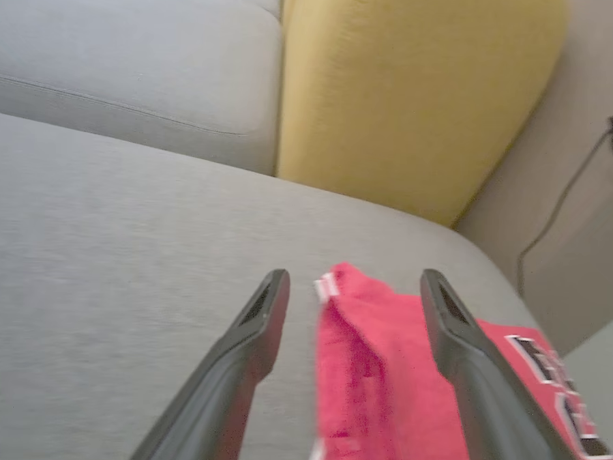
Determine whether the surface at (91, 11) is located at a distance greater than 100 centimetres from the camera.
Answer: no
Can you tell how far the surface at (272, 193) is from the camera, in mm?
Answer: Roughly 372 millimetres from the viewpoint.
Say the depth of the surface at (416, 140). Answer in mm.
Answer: Roughly 456 millimetres from the viewpoint.
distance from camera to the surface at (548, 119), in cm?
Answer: Looks like 41.2 centimetres.
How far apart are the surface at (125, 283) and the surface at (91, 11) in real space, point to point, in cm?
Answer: 68.5 centimetres
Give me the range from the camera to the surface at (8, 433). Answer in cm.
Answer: Maybe 14.8 centimetres.
